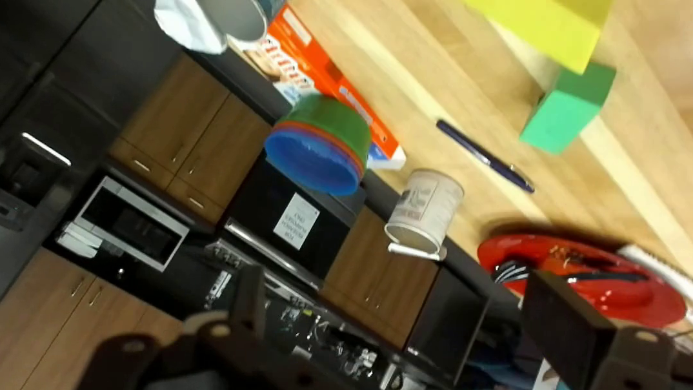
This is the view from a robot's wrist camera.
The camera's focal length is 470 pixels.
<question>What's the green block's width?</question>
<answer>About 4.0 cm.</answer>
<question>The pale can is how far from the camera?</question>
<answer>About 59.4 cm.</answer>
<question>What's your best estimate of how long the green block is?</question>
<answer>About 8.0 cm.</answer>
